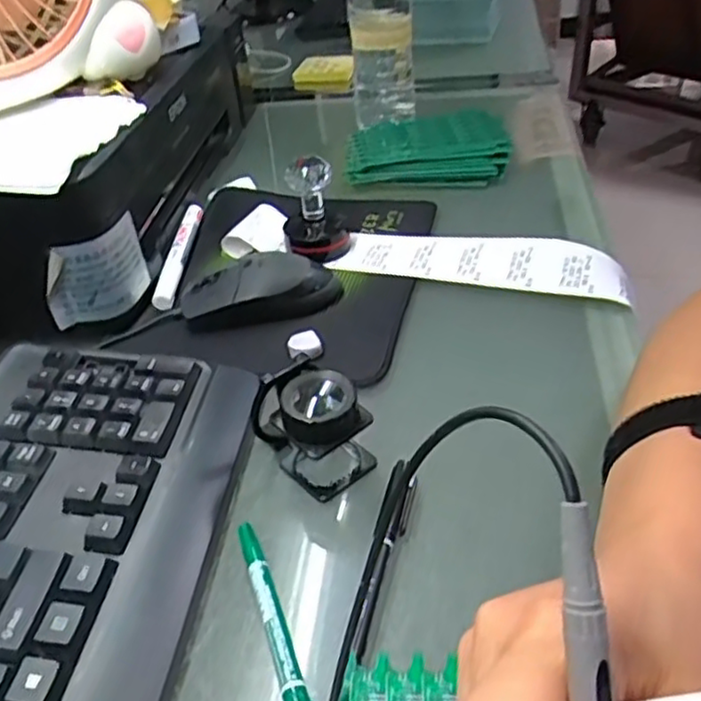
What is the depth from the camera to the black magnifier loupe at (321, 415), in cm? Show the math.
Edges: (286, 340), (376, 467)
Physical size across the line of sight ≈ 8.3 cm
Size in the image = √((376 - 286)² + (467 - 340)²) = 156 px
Focal length ≈ 690 px
Depth = focal length · physical size / size in the image = 690 · 8.3 / 156 = 36.7 cm
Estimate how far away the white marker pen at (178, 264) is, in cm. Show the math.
Edges: (195, 203), (159, 311)
Physical size across the line of sight ≈ 9.2 cm
Size in the image = √((195 - 159)² + (311 - 203)²) = 114 px
Depth = focal length · physical size / size in the image = 690 · 9.2 / 114 = 55.7 cm
